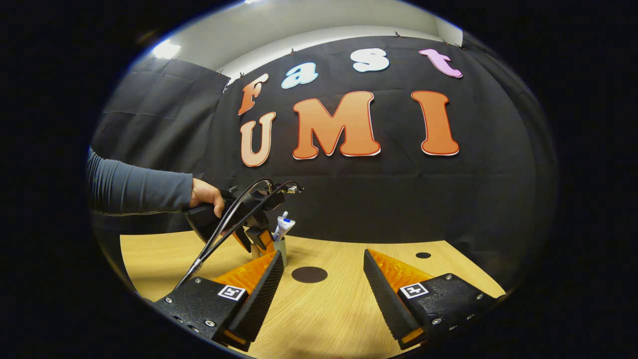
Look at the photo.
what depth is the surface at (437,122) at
37.5 cm.
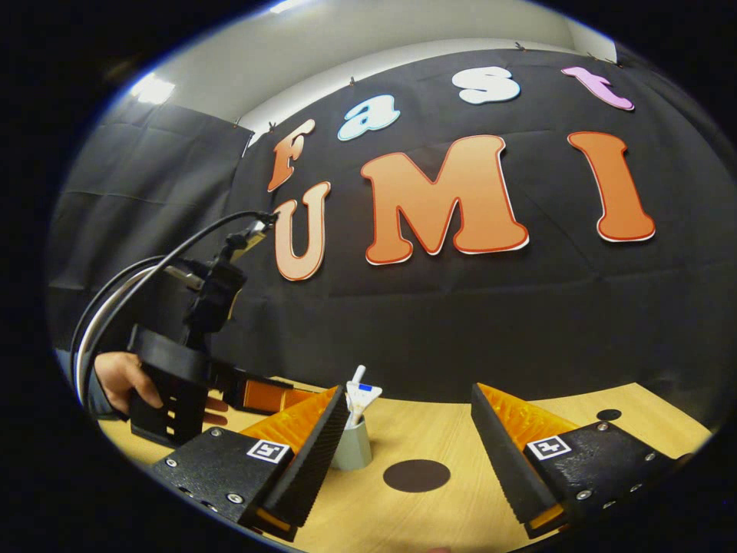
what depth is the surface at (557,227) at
31.9 cm.
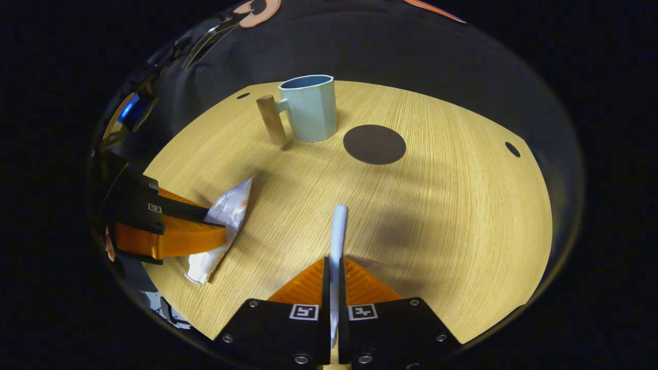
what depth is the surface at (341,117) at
28.4 cm.
